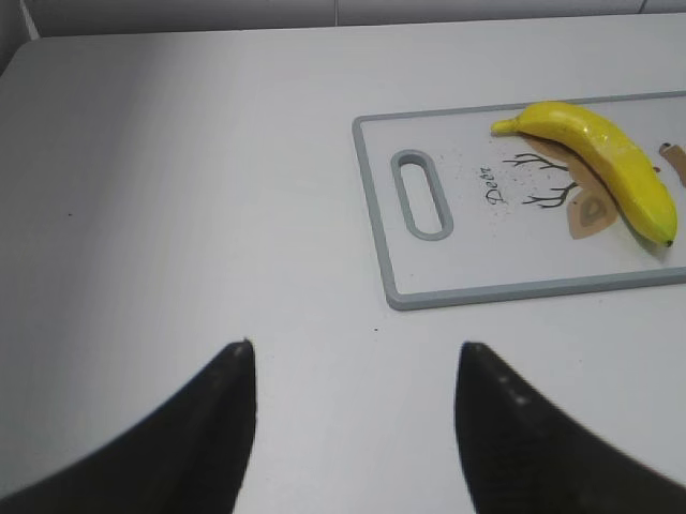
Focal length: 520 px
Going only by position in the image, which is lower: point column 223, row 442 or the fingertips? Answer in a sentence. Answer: Point column 223, row 442 is lower in the image.
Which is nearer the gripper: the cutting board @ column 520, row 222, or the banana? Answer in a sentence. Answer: Of the cutting board and the banana, the fingers are closer to the cutting board.
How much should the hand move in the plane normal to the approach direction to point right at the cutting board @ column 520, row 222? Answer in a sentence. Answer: The alignment correction needed for the cutting board @ column 520, row 222 in gripper coordinates is 14.2 cm to the right and 6.7 cm down.
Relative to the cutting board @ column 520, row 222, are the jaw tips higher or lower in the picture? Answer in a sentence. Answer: The jaw tips are lower in the picture.
